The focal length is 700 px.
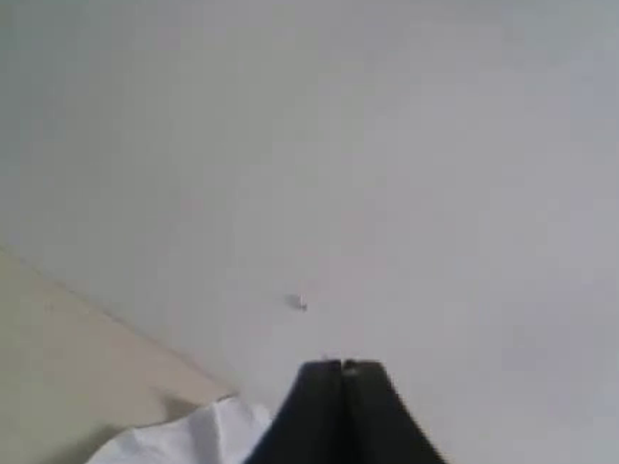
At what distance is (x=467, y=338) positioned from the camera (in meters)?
0.717

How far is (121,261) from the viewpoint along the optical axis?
69.7 cm

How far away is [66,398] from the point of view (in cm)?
57.6

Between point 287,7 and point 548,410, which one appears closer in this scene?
point 287,7

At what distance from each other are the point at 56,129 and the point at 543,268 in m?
0.477

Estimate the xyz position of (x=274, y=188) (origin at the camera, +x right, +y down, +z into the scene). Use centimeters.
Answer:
(-3.3, -4.1, 66.5)

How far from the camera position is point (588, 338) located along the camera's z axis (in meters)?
0.713

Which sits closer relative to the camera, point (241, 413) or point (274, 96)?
point (274, 96)

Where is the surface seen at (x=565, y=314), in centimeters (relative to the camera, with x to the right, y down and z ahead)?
(25.8, 8.3, 70.4)

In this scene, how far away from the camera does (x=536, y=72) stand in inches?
24.28

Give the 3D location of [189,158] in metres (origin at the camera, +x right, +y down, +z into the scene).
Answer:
(-0.110, -0.068, 0.655)

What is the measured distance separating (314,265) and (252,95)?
177 mm

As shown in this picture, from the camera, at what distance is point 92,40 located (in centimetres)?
61.7

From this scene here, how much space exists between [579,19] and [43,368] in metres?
0.536

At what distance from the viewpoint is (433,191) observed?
0.661 metres

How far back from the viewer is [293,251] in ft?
2.265

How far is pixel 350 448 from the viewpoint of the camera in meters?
0.095

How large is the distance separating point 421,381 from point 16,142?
45.8 cm

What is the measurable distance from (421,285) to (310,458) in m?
0.624

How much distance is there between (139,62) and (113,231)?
16.5 centimetres

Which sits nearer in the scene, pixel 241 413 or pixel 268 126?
pixel 268 126
